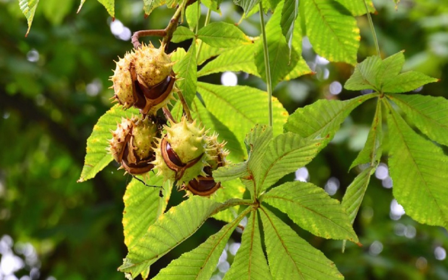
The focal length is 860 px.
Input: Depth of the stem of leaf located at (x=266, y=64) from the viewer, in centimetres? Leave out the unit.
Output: 75.2
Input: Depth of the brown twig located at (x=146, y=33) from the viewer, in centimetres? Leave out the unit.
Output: 73.2
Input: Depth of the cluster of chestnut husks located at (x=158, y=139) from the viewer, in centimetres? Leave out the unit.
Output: 70.1
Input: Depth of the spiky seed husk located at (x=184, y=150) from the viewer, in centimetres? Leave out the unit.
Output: 67.6
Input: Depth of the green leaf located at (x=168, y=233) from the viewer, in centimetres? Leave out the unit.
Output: 63.1
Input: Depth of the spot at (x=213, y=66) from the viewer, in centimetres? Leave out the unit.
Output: 87.2
